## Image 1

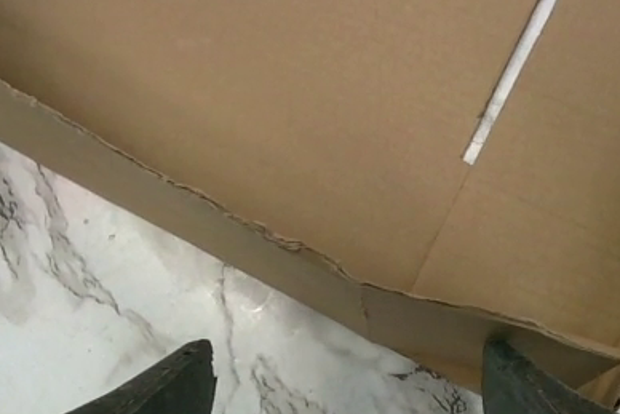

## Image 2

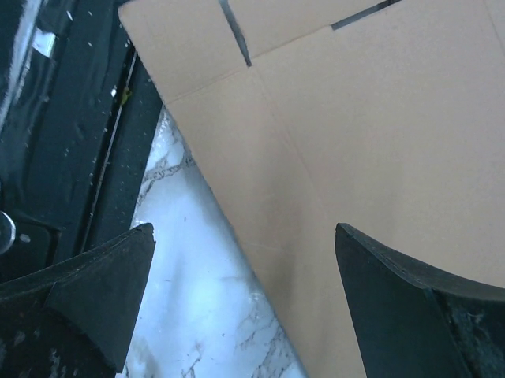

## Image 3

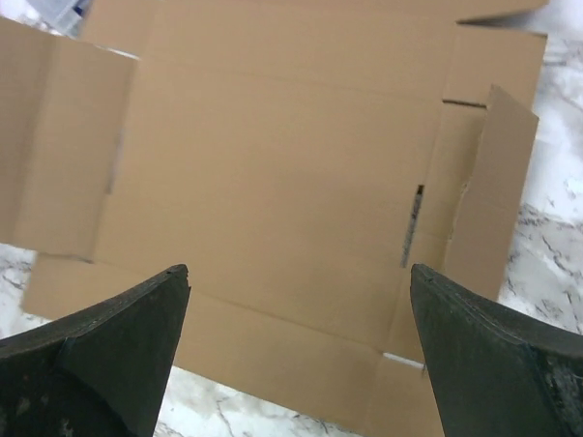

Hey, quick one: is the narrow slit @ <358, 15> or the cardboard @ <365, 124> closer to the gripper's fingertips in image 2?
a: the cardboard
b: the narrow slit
a
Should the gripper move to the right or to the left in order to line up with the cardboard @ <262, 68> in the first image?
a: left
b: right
a
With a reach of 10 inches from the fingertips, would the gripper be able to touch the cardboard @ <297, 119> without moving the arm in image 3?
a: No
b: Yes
b
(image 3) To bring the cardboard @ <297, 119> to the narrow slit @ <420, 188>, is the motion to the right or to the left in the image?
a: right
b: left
a
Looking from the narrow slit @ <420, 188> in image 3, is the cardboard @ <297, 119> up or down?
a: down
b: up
b
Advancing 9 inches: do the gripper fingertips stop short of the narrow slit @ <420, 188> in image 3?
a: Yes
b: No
b
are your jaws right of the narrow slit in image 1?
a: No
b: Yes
a
